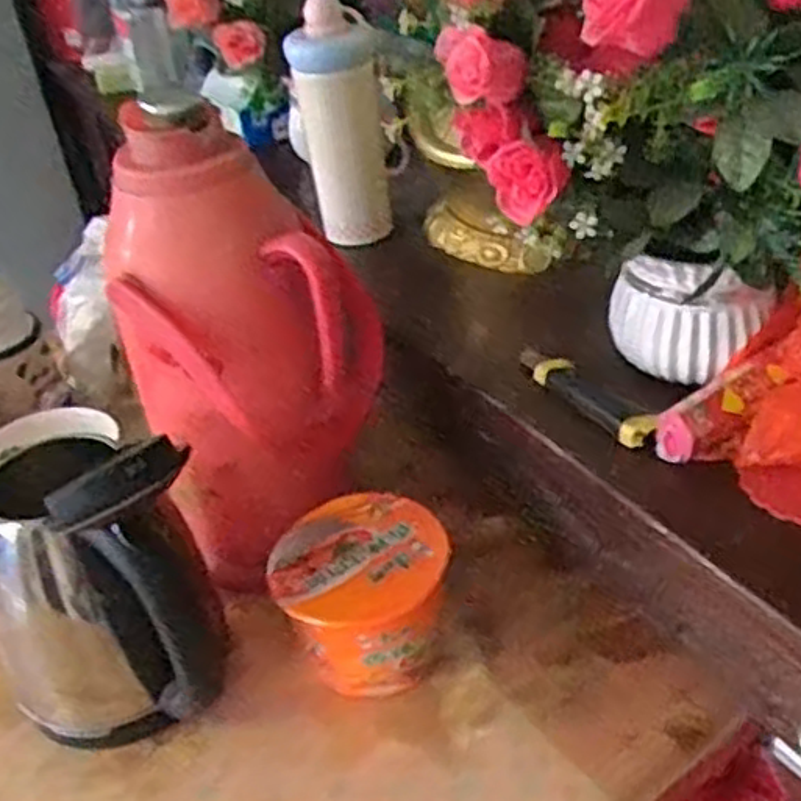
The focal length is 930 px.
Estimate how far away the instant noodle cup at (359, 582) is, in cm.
72.8
